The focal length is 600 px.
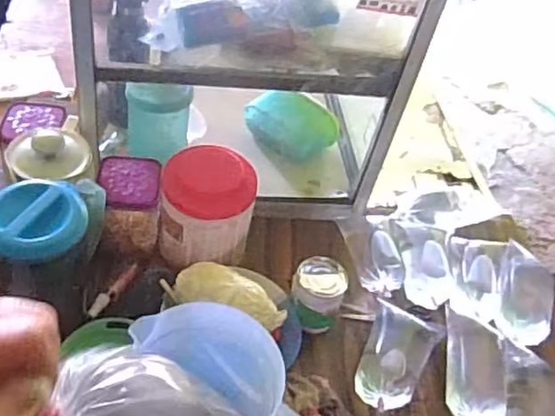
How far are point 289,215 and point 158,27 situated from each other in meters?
0.40

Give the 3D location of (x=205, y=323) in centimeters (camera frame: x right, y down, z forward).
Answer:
(-8.0, 12.5, 65.4)

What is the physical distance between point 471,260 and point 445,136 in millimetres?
394

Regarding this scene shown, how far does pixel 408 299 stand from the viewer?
1.00 meters

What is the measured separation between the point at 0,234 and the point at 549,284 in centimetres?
83.3

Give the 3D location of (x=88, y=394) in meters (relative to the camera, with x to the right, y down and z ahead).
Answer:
(-0.064, 0.062, 0.198)

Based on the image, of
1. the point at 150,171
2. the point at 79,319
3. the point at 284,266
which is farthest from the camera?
the point at 284,266

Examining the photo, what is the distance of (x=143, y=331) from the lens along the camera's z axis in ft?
2.11

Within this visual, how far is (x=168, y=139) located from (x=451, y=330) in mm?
536

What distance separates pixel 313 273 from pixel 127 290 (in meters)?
0.29

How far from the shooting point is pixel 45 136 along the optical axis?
82.1 centimetres

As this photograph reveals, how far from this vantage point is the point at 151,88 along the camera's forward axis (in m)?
0.92

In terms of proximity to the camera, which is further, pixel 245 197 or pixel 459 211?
pixel 459 211

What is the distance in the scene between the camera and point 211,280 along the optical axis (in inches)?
33.44

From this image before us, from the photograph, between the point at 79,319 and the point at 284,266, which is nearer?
the point at 79,319

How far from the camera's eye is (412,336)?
92.3cm

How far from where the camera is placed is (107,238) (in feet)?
3.08

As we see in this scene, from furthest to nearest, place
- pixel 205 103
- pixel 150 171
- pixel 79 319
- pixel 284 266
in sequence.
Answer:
pixel 205 103, pixel 284 266, pixel 150 171, pixel 79 319

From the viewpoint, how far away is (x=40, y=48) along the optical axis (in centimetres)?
134.9

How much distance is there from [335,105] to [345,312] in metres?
0.46

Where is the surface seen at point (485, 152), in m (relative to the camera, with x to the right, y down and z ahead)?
(0.897, -0.245, 2.739)

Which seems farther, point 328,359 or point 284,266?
point 284,266

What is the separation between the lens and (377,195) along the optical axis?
1.20 meters
